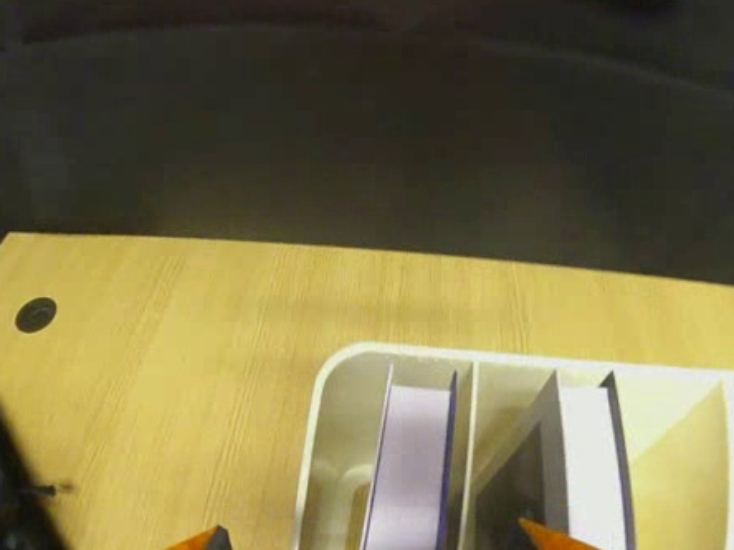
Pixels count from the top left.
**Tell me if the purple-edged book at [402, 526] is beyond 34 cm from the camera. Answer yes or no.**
No

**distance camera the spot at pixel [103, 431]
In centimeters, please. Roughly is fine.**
I'd estimate 42 cm.

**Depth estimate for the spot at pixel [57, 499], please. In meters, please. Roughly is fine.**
Looks like 0.37 m.

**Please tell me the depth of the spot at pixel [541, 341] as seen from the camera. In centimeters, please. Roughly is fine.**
Approximately 49 cm.

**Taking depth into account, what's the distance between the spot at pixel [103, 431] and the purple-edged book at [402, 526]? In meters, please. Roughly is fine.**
I get 0.36 m.

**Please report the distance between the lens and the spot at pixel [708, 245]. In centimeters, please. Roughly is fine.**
About 48 cm from the camera.

